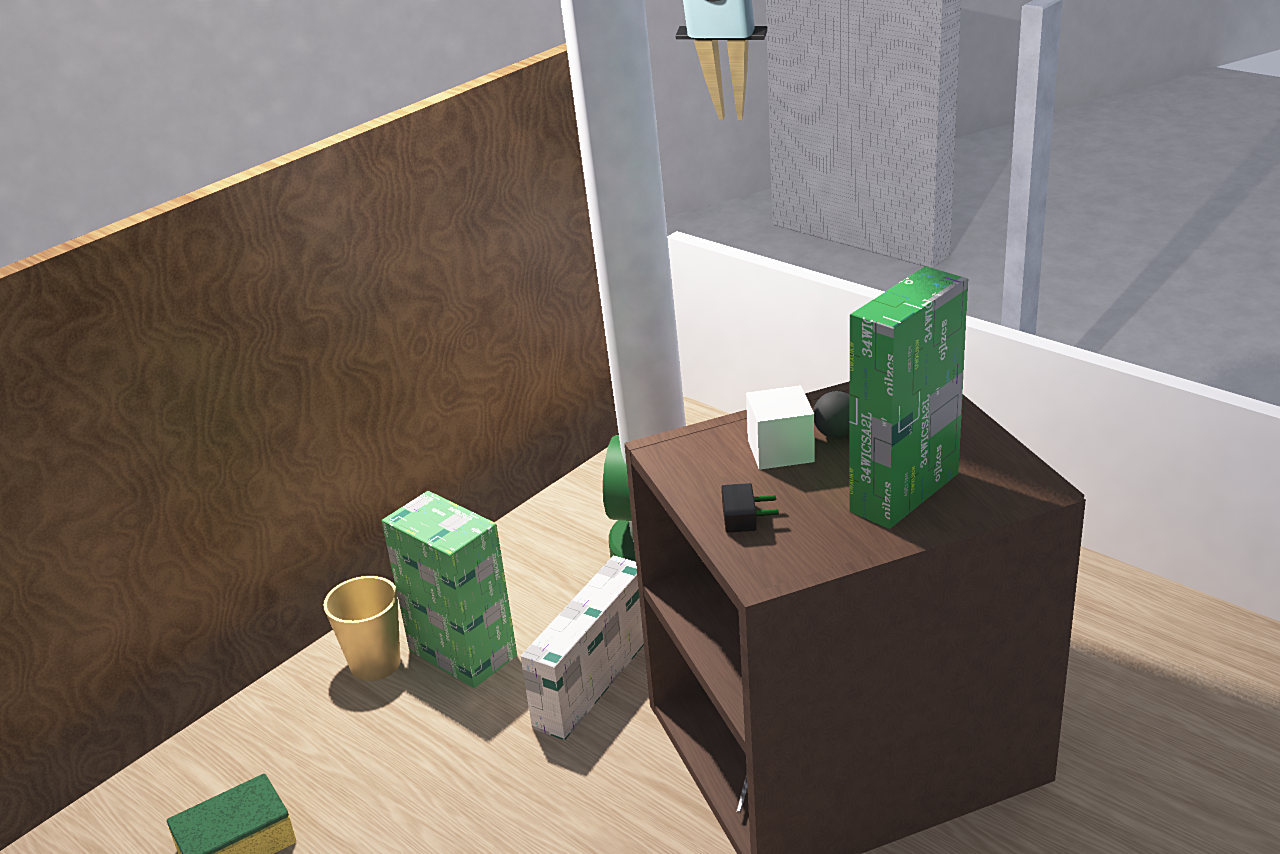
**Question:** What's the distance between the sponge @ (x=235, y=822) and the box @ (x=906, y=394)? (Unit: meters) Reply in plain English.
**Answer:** The sponge @ (x=235, y=822) and the box @ (x=906, y=394) sit about 0.69m from each other.

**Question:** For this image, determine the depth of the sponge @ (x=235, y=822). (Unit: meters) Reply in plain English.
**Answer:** Looking through the camera, the sponge @ (x=235, y=822) is about 1.24m away.

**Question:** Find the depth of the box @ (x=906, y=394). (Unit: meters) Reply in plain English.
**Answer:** From the lens, the box @ (x=906, y=394) is about 1.04m away.

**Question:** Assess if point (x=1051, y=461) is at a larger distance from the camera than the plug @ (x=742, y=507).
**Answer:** yes

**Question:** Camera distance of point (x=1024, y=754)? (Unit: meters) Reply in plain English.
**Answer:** From where the picture was taken, point (x=1024, y=754) is about 1.23m away.

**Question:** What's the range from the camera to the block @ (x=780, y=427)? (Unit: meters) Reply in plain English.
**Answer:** The distance between the camera and the block @ (x=780, y=427) comes out to 1.15m.

